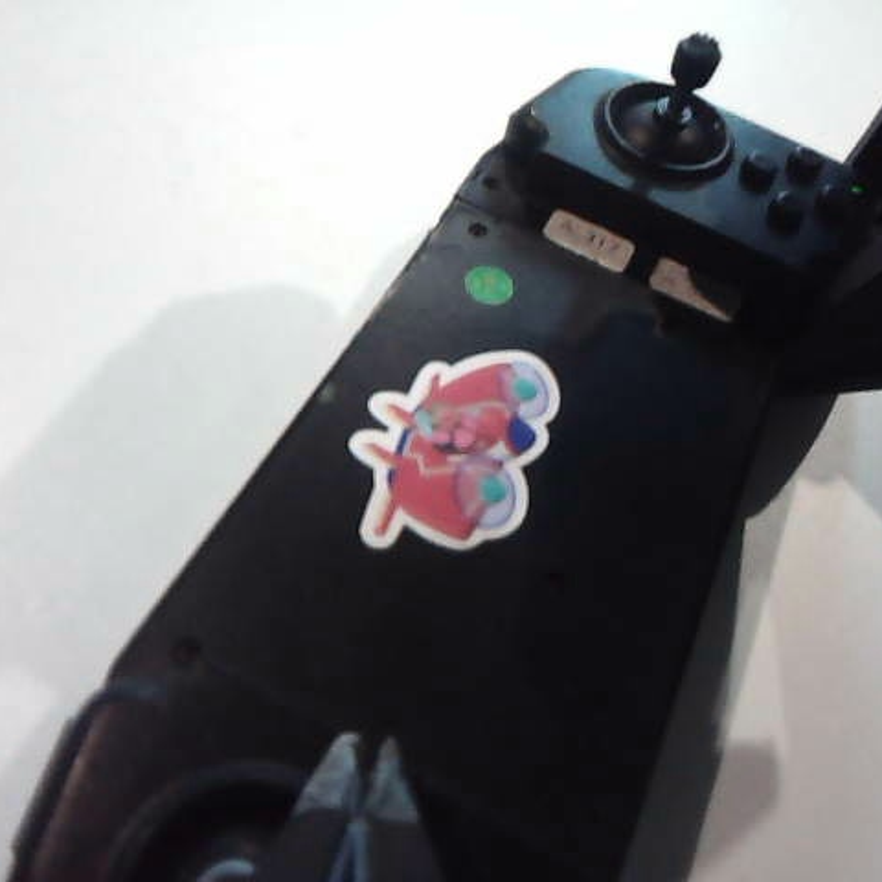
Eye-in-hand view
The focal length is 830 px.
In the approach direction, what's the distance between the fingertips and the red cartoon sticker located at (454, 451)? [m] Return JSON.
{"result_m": 0.066}
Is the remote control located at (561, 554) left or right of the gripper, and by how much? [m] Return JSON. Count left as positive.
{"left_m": -0.028}
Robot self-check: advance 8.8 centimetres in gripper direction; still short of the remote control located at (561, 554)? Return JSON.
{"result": false}
